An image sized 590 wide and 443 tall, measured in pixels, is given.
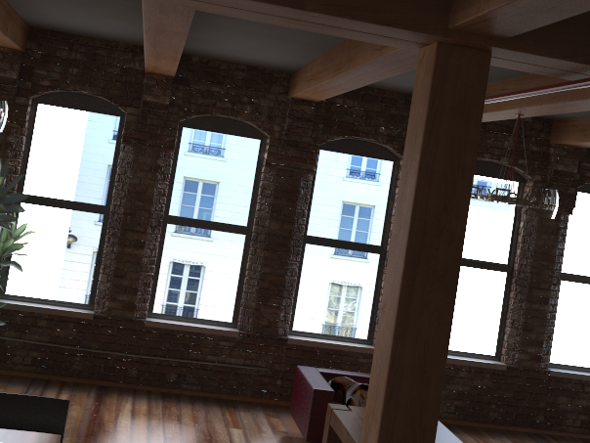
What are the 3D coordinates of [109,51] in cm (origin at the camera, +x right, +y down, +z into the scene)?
(-185, -169, 854)

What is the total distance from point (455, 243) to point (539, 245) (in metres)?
5.53

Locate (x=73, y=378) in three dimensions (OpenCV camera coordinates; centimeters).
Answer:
(-218, 154, 875)

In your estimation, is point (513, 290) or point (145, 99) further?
point (513, 290)

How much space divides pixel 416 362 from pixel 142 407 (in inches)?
180

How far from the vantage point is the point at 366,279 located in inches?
369

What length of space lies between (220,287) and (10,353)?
2.14 metres

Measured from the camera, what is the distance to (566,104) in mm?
6045

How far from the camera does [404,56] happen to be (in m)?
5.06

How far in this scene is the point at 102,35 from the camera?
8.25 m

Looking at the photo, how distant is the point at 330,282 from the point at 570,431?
314cm

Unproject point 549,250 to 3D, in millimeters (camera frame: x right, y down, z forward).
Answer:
(2786, 316, 9509)

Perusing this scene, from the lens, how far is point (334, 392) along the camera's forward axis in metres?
7.90

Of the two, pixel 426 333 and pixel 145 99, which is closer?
pixel 426 333

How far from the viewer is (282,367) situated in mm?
9105

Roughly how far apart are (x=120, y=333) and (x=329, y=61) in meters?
3.67

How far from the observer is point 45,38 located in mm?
8427

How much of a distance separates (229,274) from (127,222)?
119 centimetres

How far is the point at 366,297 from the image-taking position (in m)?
9.38

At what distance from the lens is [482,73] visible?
4.25 metres

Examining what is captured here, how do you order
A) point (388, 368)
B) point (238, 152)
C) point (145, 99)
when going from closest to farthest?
1. point (388, 368)
2. point (145, 99)
3. point (238, 152)

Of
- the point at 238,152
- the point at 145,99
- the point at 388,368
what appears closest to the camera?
the point at 388,368

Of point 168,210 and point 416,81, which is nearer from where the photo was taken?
point 416,81
